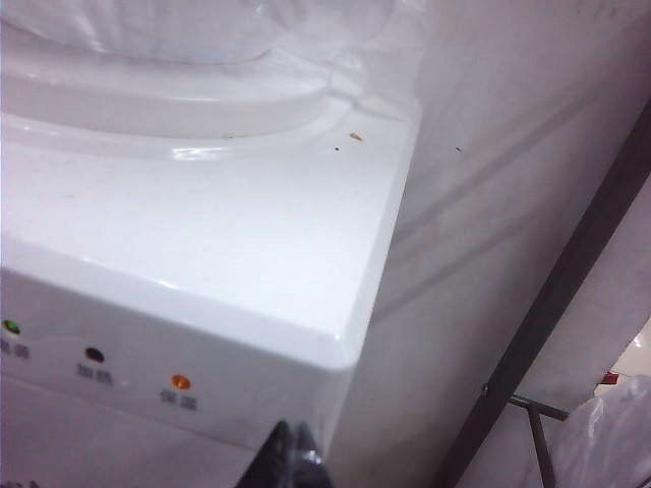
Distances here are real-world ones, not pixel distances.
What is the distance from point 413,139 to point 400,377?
0.33 m

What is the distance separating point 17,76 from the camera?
0.16 meters

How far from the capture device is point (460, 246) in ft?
1.36

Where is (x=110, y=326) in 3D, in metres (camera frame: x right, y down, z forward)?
(-0.054, 0.021, 0.114)

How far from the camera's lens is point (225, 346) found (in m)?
0.11

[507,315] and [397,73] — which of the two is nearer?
[397,73]

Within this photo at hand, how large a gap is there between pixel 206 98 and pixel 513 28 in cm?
24.8

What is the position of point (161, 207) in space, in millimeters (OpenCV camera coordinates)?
(-51, -10, 139)

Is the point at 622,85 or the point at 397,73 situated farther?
the point at 622,85

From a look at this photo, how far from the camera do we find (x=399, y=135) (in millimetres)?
242

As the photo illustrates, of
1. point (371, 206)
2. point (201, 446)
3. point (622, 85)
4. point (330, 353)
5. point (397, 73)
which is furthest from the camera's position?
point (622, 85)

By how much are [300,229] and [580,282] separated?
31.4cm

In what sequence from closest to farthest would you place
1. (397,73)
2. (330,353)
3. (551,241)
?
(330,353) → (397,73) → (551,241)

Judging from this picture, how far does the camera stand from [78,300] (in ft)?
0.37

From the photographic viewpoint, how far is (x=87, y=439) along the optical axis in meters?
0.14

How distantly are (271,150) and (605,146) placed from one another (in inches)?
11.06

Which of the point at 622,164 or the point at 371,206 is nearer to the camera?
the point at 371,206

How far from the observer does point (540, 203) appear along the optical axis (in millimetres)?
379

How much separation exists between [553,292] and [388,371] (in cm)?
19.9

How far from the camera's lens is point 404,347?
485mm

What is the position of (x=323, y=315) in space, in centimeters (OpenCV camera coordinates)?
(-0.2, 1.8, 11.5)

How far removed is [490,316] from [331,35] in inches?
12.95

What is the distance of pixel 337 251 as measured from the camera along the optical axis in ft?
0.46
